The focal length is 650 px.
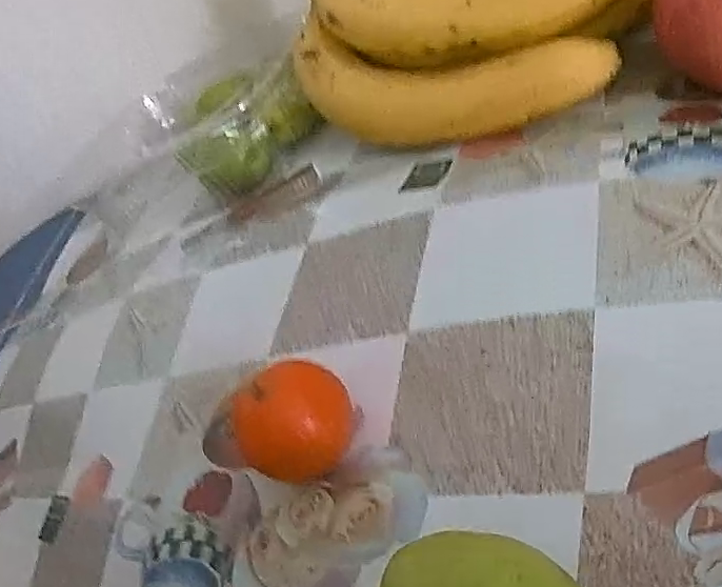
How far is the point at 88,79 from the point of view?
520 millimetres

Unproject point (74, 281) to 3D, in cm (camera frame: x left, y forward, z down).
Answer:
(22.3, 47.0, -2.1)

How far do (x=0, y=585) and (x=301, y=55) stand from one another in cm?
32.3

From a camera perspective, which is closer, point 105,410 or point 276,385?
point 276,385

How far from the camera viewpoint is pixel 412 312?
23.5 centimetres

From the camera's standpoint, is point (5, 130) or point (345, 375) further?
point (5, 130)

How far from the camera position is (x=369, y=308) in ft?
0.818

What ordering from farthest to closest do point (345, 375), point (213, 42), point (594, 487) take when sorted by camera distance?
point (213, 42), point (345, 375), point (594, 487)

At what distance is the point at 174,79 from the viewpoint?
0.487 metres

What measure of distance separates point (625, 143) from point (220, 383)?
0.638 feet

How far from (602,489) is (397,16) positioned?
227mm

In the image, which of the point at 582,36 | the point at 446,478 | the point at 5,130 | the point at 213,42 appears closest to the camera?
the point at 446,478

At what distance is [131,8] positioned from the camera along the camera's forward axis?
460mm

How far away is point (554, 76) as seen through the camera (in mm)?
258

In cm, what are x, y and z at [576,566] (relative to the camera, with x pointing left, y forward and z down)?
(-5.4, 14.5, 6.8)

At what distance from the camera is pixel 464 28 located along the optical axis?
0.266 metres

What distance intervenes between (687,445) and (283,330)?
0.559 ft

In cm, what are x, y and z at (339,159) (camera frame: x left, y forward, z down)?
(1.4, 35.4, -7.5)

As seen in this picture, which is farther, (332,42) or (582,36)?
(332,42)

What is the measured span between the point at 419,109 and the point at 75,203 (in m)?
0.249

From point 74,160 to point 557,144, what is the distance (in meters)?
0.502

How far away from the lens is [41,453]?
0.335 m

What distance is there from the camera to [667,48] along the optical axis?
23.8 cm
